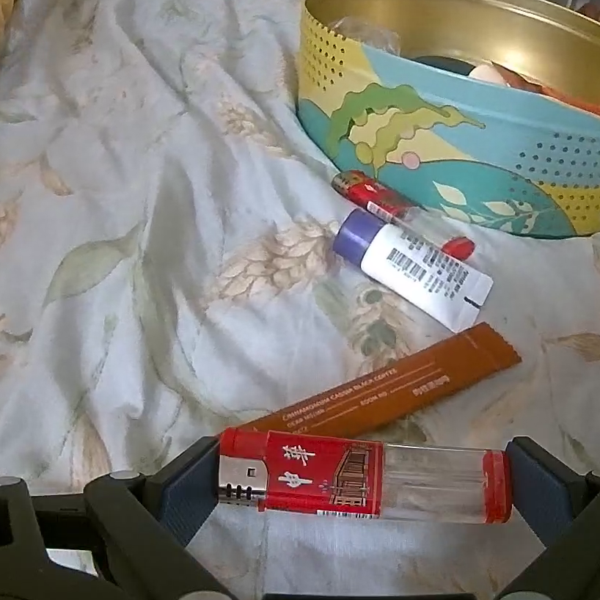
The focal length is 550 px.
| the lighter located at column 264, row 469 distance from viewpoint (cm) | 13.4 |
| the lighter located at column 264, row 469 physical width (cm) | 2.0 |
